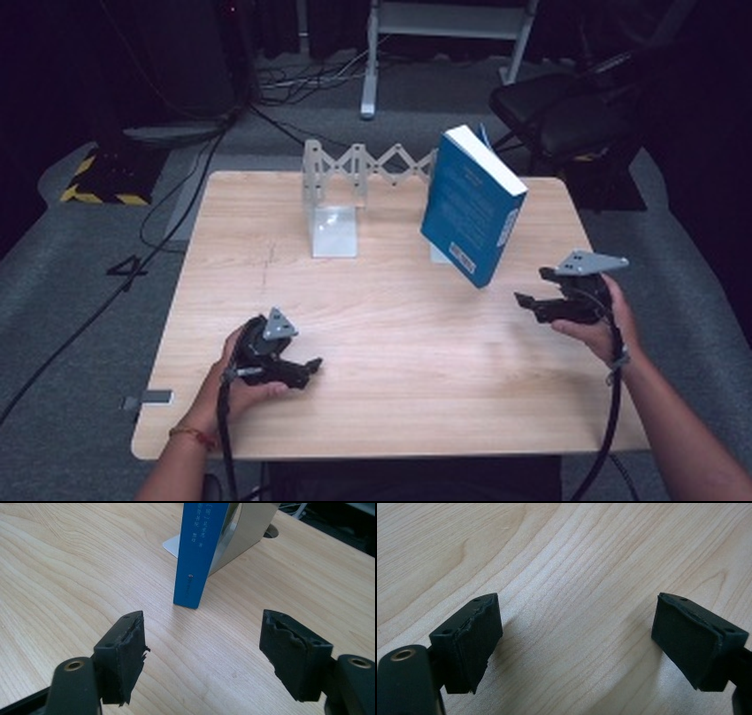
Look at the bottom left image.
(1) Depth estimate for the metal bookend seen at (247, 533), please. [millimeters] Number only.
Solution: 240
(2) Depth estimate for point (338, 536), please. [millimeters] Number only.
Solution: 1526
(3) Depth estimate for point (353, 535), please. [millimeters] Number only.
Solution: 1569
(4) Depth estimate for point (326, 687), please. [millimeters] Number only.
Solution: 67
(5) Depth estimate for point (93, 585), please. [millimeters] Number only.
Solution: 212
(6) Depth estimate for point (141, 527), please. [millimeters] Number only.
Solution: 280
